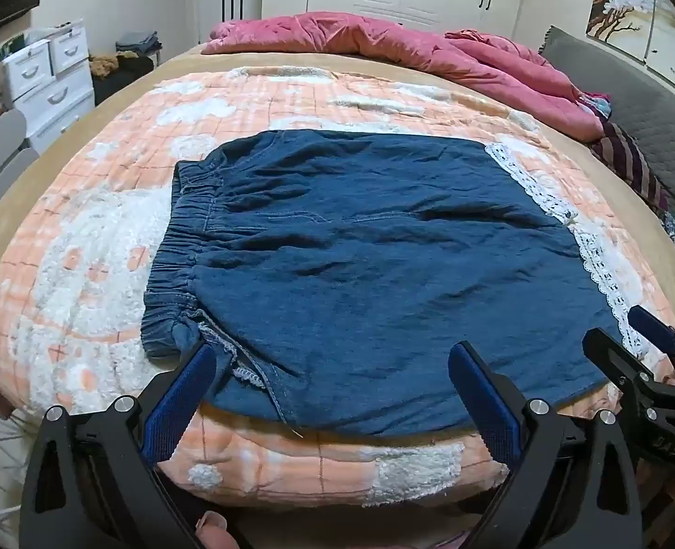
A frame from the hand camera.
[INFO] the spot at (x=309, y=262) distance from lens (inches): 8.2
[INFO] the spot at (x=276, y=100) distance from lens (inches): 16.5
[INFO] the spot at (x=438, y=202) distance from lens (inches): 10.3
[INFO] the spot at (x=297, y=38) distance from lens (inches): 29.3
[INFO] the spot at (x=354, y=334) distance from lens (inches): 7.1
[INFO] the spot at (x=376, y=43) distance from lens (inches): 29.3
